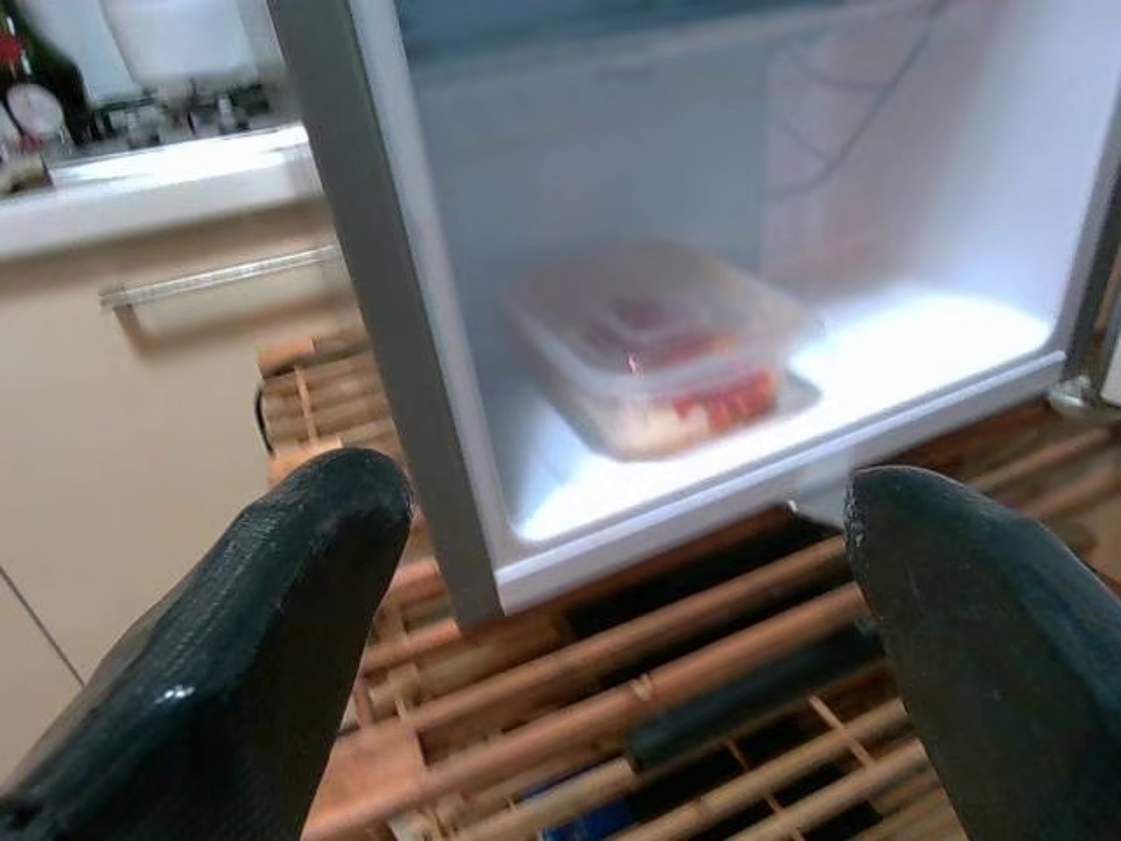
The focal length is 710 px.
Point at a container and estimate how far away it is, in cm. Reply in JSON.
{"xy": [662, 346], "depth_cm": 39.6}
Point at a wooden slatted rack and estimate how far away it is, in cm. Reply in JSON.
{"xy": [487, 731], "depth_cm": 29.6}
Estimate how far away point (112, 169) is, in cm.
55.9
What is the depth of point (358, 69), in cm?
20.6
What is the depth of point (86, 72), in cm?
87.7
